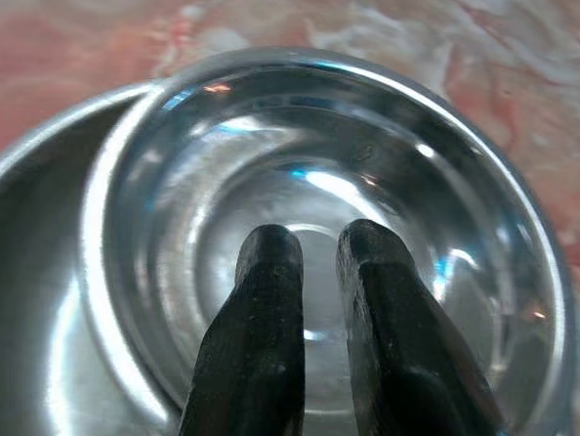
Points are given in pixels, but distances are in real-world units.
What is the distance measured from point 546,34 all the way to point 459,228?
0.264 meters

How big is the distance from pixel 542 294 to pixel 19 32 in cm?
25.3

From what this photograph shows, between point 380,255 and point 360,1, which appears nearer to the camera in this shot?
point 380,255

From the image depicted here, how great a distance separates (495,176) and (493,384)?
77 mm

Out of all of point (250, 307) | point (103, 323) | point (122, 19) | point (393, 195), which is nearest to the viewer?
point (250, 307)

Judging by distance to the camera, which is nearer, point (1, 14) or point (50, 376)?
point (50, 376)

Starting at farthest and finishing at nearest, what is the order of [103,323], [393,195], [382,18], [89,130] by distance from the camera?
[382,18] → [393,195] → [89,130] → [103,323]

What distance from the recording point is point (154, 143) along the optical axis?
12.2cm

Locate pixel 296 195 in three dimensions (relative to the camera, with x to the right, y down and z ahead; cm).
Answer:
(0.3, -1.0, 16.5)

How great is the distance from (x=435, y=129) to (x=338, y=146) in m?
0.040

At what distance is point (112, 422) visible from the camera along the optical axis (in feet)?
0.377

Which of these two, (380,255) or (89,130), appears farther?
(89,130)

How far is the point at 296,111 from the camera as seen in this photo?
0.157 m

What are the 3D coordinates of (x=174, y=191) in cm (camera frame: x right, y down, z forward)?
(-4.0, -0.9, 13.6)

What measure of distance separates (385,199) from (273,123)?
0.059m

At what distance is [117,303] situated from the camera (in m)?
0.091

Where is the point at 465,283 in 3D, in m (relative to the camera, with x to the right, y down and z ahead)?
(0.072, 0.027, 0.159)

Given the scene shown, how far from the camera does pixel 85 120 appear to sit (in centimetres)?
13.3

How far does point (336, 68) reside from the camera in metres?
0.148

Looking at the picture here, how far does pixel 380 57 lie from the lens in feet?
0.803

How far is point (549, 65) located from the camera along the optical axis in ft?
0.974

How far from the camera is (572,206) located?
0.222 metres

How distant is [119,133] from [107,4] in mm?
146
